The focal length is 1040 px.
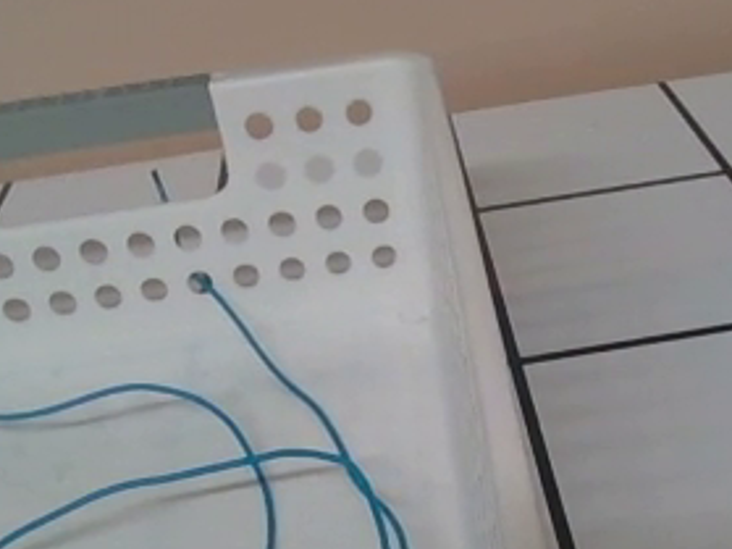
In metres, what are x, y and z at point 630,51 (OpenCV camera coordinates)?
(0.125, -0.104, 0.490)

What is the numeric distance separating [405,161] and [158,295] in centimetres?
8.9

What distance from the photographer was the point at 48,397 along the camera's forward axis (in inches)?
12.64

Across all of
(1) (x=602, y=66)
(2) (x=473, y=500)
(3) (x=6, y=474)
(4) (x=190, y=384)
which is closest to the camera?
(2) (x=473, y=500)

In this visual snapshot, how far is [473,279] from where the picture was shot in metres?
0.195

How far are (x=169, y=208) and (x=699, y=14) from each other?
286 mm

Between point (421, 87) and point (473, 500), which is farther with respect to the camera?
point (421, 87)

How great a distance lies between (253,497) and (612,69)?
307 millimetres

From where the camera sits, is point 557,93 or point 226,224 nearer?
point 226,224

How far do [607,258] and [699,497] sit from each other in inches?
4.71

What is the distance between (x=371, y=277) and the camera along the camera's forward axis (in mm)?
329

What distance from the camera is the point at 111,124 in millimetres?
313

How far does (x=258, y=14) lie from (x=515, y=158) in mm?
133

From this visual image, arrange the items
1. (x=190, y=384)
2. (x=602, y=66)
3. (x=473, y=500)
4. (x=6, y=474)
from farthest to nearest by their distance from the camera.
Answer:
(x=602, y=66) > (x=190, y=384) > (x=6, y=474) > (x=473, y=500)

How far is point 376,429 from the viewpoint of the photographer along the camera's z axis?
0.287m

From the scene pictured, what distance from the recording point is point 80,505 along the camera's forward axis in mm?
279

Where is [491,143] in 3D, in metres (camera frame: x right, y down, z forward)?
(0.054, -0.055, 0.445)

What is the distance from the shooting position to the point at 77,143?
0.314 metres

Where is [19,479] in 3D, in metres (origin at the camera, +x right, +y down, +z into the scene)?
(-0.096, 0.057, 0.292)

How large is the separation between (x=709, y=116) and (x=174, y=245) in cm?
23.8

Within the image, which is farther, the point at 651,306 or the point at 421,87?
the point at 651,306

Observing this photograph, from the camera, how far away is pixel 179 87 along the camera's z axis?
12.17 inches

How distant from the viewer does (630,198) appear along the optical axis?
15.16 inches
